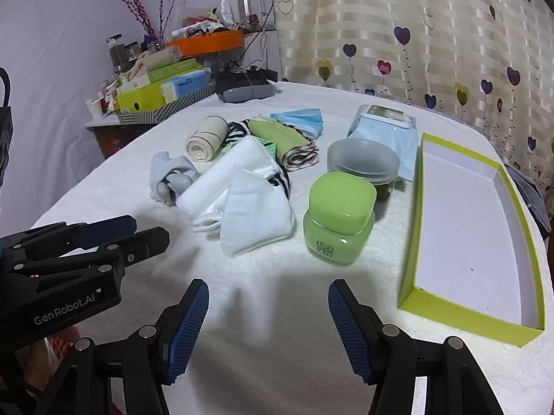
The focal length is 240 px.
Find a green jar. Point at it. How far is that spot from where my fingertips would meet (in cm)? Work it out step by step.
Where the fingertips would meet: pixel (268, 288), depth: about 12.9 cm
Green jar: pixel (340, 218), depth: about 15.3 cm
Forward = object depth - fingertip depth = 15.3 - 12.9 = 2.4 cm
Right of the fingertips: about 4.8 cm
Down from the fingertips: about -4.0 cm
Total distance = sqrt(forward^2 + right^2 + down^2) = sqrt(2.4^2 + 4.8^2 + (-4.0)^2) = 6.7 cm
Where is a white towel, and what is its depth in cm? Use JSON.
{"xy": [206, 139], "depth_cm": 30.5}
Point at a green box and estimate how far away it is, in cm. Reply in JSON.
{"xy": [471, 237], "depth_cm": 18.3}
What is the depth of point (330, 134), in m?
0.35
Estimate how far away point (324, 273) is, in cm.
18.4
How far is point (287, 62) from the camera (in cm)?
61.8
